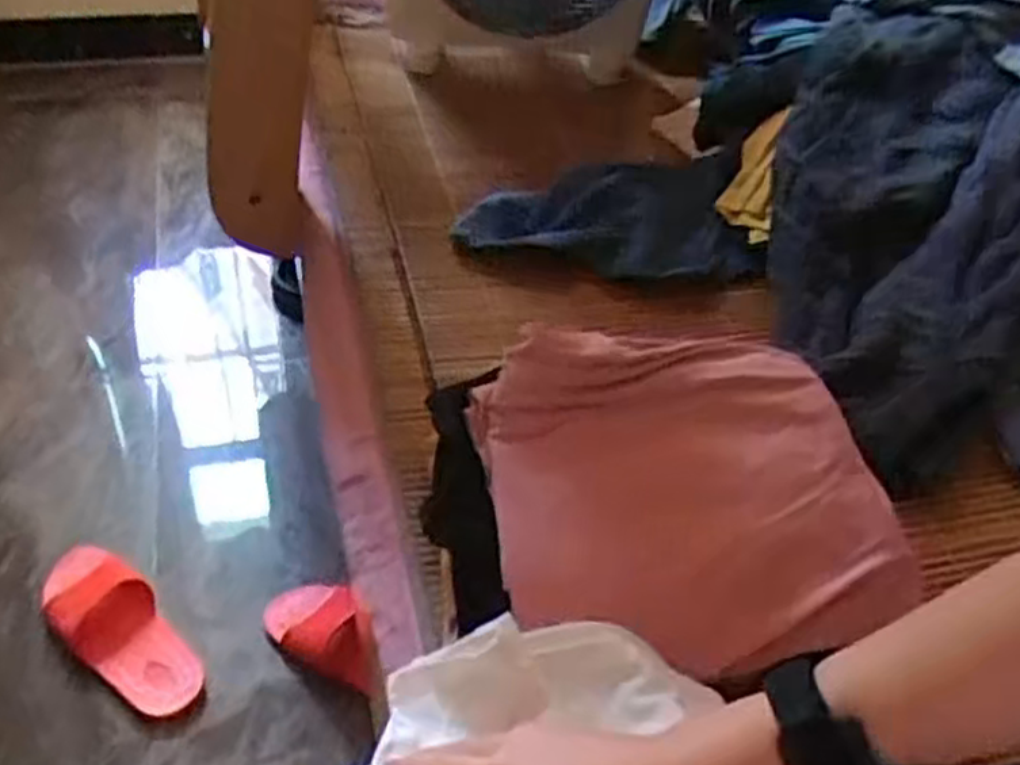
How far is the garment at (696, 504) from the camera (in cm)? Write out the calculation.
Edge pixels: (496, 526), (904, 529)
True size across the line of sight ≈ 26.5 cm
Apparent size = √((904 - 496)² + (529 - 526)²) = 408 px
Focal length ≈ 970 px
Depth = focal length · true size / apparent size = 970 · 26.5 / 408 = 63.0 cm
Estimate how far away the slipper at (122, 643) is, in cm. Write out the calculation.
Edge pixels: (56, 561), (197, 703)
True size across the line of sight ≈ 20.8 cm
Apparent size = √((197 - 56)² + (703 - 561)²) = 200 px
Depth = focal length · true size / apparent size = 970 · 20.8 / 200 = 100.9 cm
